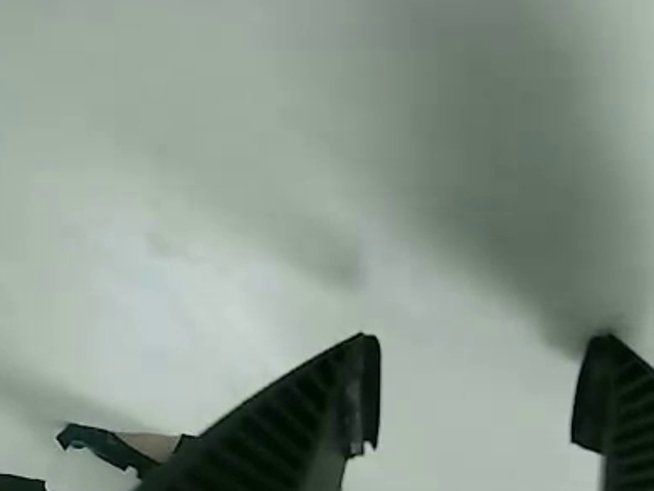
Of the surface at [488, 345] and the surface at [101, 421], nearest the camera position is the surface at [488, 345].
The camera sees the surface at [204, 320] at a depth of 164 mm.
In camera coordinates, the surface at [342, 116] has a depth of 104 mm.
The depth at the surface at [601, 406] is 111 mm.
Between the surface at [204, 320] and the surface at [101, 421], the distance is 96 mm.
